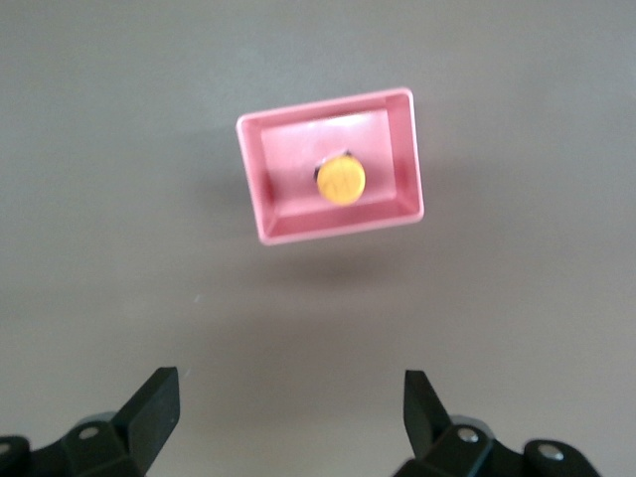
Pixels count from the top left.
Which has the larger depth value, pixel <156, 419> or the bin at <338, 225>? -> the bin at <338, 225>
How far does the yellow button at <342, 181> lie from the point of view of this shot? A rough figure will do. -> around 0.31 meters
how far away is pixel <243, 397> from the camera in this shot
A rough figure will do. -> around 0.45 meters
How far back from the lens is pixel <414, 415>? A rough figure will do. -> around 0.13 meters
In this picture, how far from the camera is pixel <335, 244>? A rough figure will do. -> around 0.41 meters
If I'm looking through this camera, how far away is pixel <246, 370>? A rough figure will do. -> around 0.45 meters
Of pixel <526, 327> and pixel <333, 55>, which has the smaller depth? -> pixel <333, 55>
